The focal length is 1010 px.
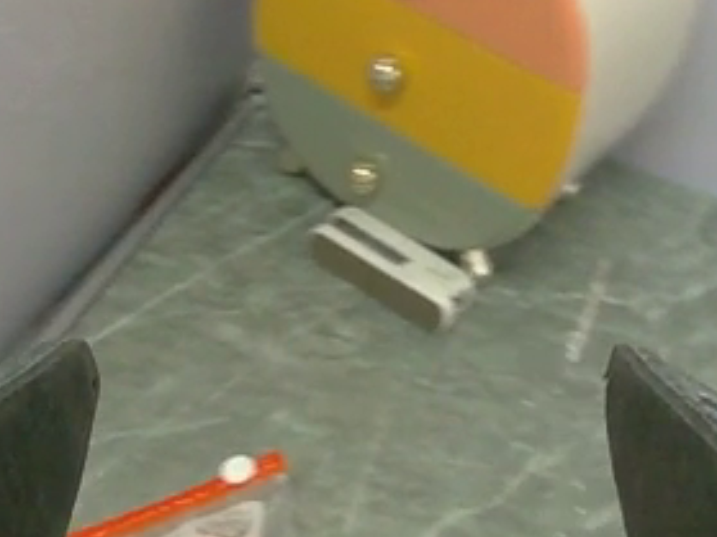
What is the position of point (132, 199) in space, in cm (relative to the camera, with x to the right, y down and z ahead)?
(-15.3, -4.7, 68.6)

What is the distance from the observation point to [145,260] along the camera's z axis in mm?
631

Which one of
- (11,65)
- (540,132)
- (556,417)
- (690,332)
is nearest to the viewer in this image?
(11,65)

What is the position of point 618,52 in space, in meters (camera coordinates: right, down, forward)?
(0.142, -0.118, 0.543)

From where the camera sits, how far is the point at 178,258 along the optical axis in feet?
2.086

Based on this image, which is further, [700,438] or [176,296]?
[176,296]

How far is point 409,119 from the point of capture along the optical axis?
1.951 feet

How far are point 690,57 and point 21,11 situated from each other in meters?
0.461

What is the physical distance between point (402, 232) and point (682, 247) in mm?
219

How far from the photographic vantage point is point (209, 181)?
2.275 ft

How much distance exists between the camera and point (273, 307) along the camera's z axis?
619 mm

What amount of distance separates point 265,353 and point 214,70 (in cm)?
24.9

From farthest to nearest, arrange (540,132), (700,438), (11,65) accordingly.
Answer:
(540,132)
(11,65)
(700,438)

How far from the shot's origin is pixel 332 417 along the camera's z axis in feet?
1.859

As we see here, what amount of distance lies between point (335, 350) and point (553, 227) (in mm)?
207

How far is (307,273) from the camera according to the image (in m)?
0.644

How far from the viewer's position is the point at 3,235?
1.767 feet

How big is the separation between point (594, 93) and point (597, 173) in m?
0.247

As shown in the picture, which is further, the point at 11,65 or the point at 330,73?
the point at 330,73

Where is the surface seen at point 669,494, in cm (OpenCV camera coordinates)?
(3.6, 2.6, 11.5)

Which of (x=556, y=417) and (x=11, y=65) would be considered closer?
(x=11, y=65)

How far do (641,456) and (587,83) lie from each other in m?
0.420

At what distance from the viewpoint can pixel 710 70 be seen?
712 millimetres
